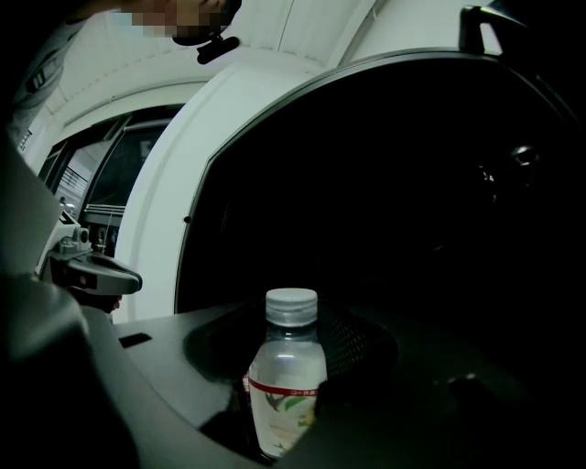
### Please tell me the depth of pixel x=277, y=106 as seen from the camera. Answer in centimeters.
approx. 9.7 centimeters

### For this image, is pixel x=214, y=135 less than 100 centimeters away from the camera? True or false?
true

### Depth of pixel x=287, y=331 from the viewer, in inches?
approx. 3.1 inches

